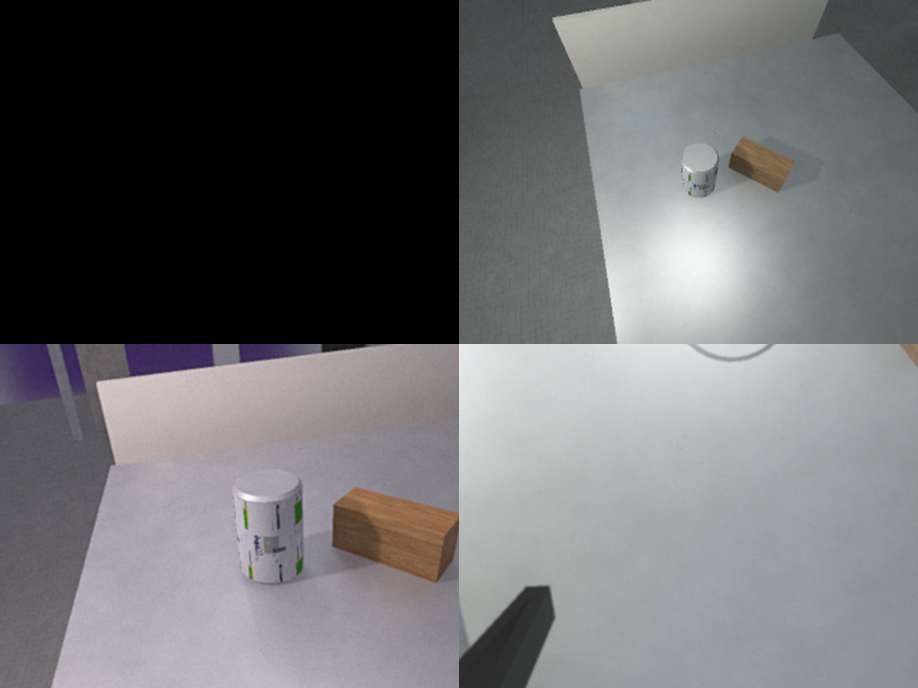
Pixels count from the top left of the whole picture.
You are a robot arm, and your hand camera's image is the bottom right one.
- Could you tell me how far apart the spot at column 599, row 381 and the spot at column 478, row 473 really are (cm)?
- 12.1 centimetres or so.
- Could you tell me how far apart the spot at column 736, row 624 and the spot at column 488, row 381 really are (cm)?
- 29.7 centimetres or so.
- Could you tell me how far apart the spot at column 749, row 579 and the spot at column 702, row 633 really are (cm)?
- 6.9 centimetres or so.
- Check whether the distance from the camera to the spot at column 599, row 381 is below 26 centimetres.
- nope
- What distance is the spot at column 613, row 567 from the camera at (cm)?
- It's 55.3 centimetres away.
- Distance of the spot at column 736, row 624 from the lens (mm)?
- Close to 586 millimetres.
